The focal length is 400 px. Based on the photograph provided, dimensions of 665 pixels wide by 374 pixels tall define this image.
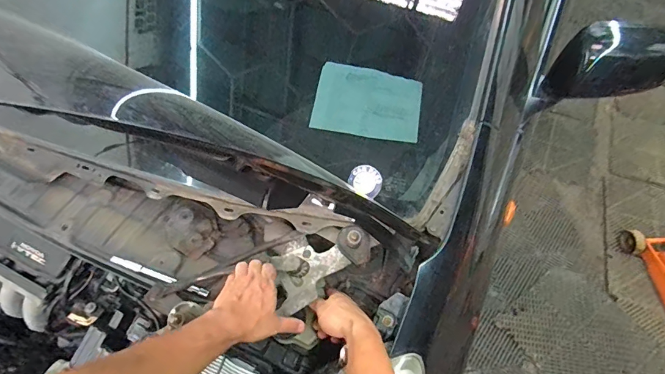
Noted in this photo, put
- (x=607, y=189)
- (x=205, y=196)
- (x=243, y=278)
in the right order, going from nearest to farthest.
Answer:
(x=243, y=278), (x=205, y=196), (x=607, y=189)

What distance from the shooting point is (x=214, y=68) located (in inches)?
93.55

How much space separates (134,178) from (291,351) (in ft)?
1.50

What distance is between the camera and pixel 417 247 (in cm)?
68.4

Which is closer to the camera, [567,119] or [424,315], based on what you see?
[424,315]

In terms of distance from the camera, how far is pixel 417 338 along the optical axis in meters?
0.65

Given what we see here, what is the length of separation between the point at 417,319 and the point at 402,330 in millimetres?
31

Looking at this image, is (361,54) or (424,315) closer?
(424,315)

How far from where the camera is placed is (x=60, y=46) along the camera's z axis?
399 millimetres

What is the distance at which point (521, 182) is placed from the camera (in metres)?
1.86

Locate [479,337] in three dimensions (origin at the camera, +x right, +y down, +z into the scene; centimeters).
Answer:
(54.6, 55.7, 148.9)

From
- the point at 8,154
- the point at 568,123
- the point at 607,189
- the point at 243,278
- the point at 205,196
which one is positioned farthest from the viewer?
the point at 568,123

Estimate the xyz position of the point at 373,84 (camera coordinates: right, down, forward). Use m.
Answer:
(0.086, -0.216, 0.844)

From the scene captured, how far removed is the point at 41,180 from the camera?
851 mm

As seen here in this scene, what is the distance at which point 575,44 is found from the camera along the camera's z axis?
2.774 ft

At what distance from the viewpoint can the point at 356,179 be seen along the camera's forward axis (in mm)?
710

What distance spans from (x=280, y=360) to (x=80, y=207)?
1.701 feet

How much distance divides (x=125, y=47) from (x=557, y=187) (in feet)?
7.62

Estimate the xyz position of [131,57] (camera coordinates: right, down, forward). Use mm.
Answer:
(-1192, -771, 2380)

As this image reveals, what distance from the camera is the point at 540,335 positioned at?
1484mm

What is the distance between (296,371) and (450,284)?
1.028 ft

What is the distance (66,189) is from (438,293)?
0.78m
